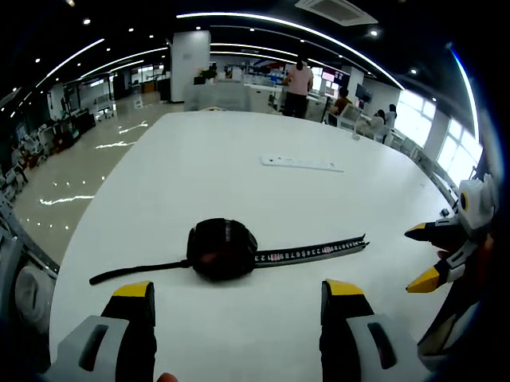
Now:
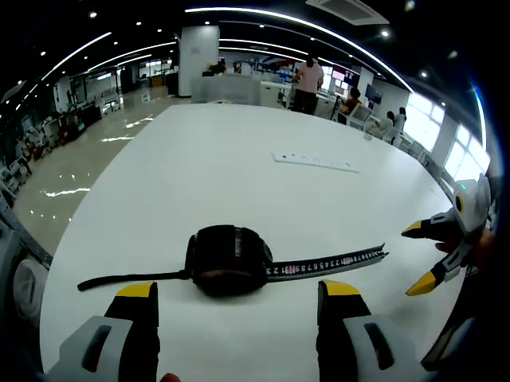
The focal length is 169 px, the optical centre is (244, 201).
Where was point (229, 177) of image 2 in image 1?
[222, 181]
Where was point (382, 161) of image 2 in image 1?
[372, 160]
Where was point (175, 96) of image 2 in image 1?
[168, 102]
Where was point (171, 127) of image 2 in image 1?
[167, 135]
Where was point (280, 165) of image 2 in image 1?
[268, 168]
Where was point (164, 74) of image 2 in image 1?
[156, 80]
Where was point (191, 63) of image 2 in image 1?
[183, 68]
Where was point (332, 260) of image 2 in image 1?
[313, 249]
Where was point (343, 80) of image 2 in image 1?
[333, 81]
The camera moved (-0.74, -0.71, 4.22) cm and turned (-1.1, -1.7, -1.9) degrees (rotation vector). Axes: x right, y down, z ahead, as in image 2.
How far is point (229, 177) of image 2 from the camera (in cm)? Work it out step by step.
In image 1: (222, 181)
Lens distortion: small
With the camera's turn undone = (222, 181) rotated by (1.1, 1.7, 1.9) degrees = (228, 177)
Disparity in x = 228 - 229 = -1 px, too small to triangulate
Depth by eye ≈ 33.5 cm
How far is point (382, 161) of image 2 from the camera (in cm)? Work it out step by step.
In image 1: (372, 160)
Lens distortion: too large to triangulate
Depth by eye ≈ 57.9 cm
